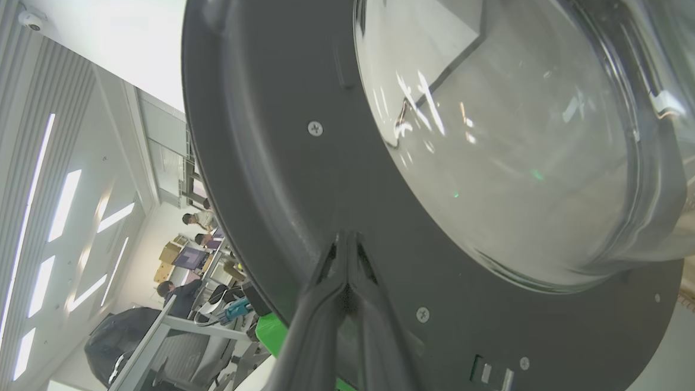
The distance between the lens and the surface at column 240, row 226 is 0.13 meters.
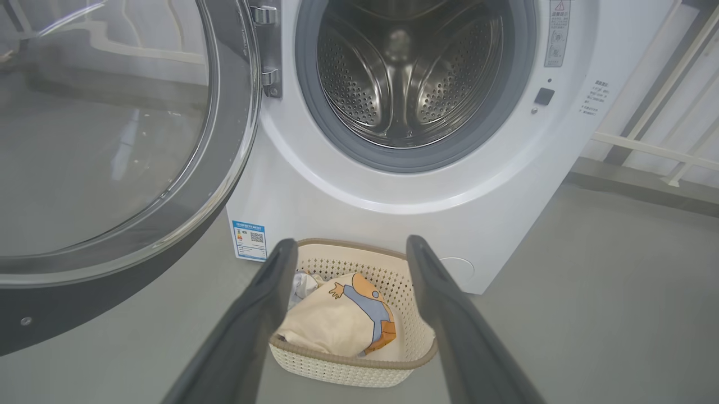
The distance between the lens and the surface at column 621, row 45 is 0.32 meters.
